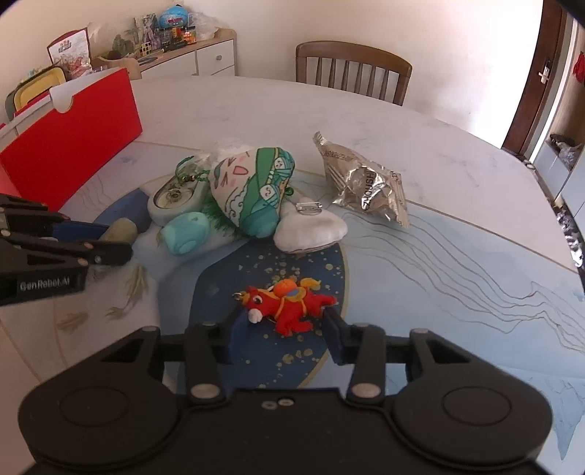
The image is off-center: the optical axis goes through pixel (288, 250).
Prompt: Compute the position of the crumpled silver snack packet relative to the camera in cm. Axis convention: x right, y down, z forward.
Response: (6.3, -5.2, 20.4)

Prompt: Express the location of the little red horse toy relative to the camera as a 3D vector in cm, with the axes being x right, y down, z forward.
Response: (0.2, 3.2, 14.3)

